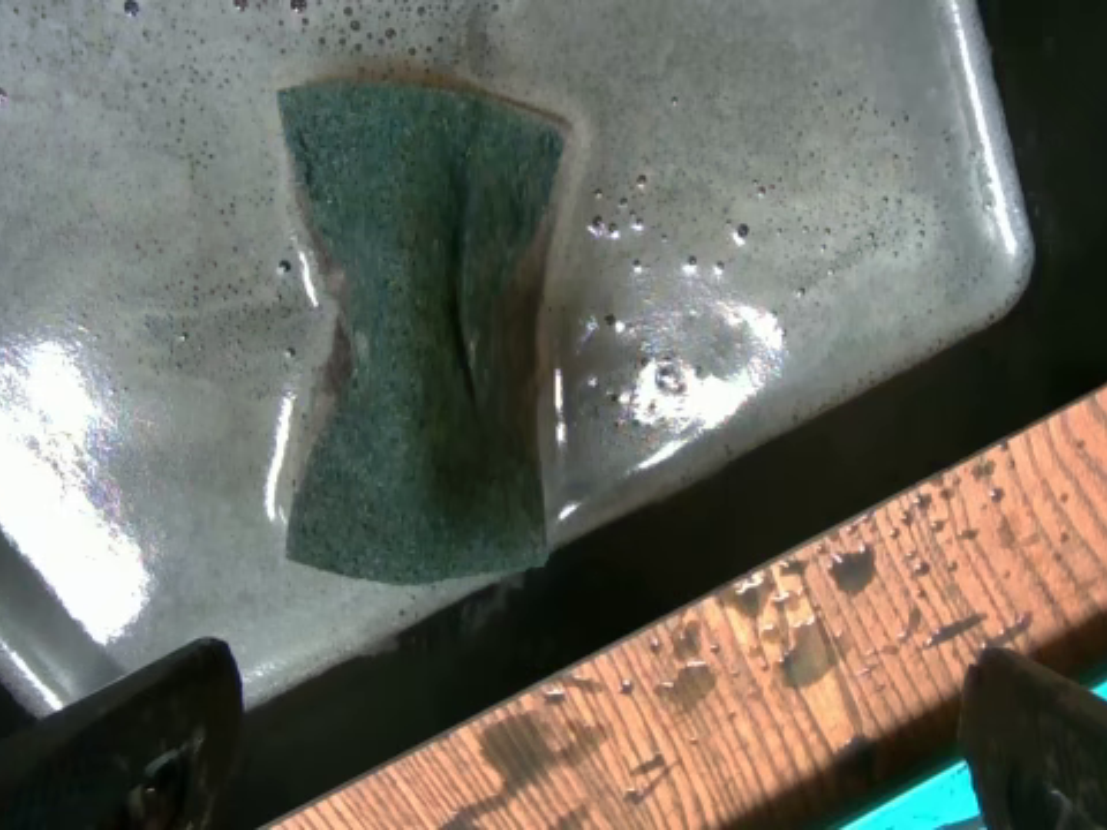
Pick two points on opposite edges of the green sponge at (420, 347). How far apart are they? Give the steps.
Real size ≈ 9.1 cm
Opposite edges: (420, 84), (420, 584)
Size in pixels = 584 - 84 = 500 px
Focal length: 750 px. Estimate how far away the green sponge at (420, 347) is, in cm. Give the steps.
Depth = focal length · real size / size in pixels = 750 · 9.1 / 500 = 13.7 cm
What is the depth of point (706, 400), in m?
0.176
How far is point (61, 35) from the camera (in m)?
0.133
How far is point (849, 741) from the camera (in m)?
0.223
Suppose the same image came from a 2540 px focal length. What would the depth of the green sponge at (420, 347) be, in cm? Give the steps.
Depth = focal length · real size / size in pixels = 2540 · 9.1 / 500 = 46.2 cm
